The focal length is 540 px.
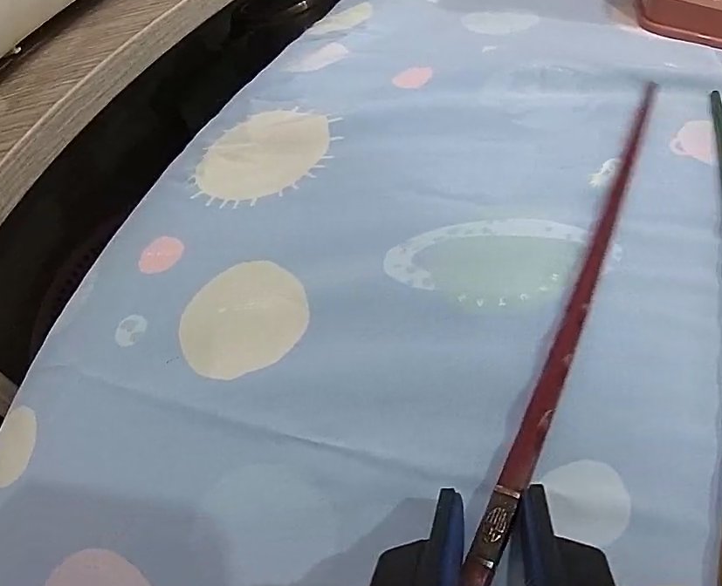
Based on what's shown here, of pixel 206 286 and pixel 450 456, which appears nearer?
pixel 450 456

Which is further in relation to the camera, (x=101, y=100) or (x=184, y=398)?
(x=101, y=100)

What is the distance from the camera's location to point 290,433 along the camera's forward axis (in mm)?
147

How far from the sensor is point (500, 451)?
129 mm

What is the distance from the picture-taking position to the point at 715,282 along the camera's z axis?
0.142 metres

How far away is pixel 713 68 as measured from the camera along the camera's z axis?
0.218 m

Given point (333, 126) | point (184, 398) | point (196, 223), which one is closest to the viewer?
point (184, 398)

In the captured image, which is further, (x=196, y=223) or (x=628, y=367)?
(x=196, y=223)

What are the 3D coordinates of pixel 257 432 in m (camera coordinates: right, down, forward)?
(-0.031, 0.039, 0.149)

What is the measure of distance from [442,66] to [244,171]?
109mm

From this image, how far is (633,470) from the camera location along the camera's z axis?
0.380ft

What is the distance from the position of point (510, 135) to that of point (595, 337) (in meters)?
0.101

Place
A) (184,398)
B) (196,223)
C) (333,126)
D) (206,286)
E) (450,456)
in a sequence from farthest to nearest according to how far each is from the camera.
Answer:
(333,126), (196,223), (206,286), (184,398), (450,456)

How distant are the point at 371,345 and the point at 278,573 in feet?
0.229

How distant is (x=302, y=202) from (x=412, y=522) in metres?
0.128

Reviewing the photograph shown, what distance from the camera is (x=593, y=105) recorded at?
211 mm

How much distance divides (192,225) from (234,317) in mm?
59

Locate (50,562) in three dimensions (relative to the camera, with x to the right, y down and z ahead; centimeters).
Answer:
(-10.8, 8.0, 13.9)

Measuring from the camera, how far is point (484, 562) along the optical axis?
11.2 centimetres

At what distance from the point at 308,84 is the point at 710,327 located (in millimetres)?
222

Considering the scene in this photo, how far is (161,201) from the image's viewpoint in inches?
9.20

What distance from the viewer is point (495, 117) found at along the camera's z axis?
216 millimetres

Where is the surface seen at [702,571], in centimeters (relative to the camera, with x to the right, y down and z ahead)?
(7.8, 6.5, 9.5)
